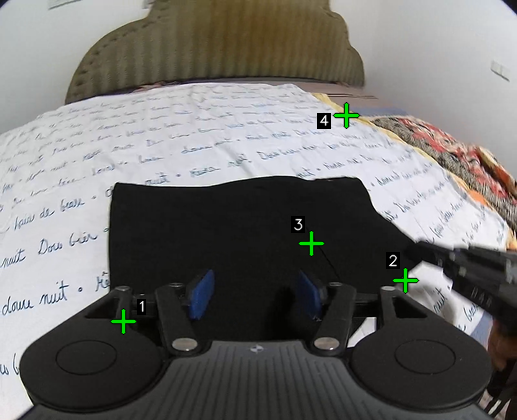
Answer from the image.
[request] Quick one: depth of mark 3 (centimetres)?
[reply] Roughly 23.9 cm
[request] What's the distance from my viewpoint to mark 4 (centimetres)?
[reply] Roughly 72.2 cm
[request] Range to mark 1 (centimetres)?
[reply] Roughly 6.8 cm
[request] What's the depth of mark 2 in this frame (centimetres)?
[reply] Roughly 22.6 cm
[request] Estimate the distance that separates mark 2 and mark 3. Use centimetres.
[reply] Roughly 12.2 cm
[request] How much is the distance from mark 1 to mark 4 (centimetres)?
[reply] Roughly 82.6 cm
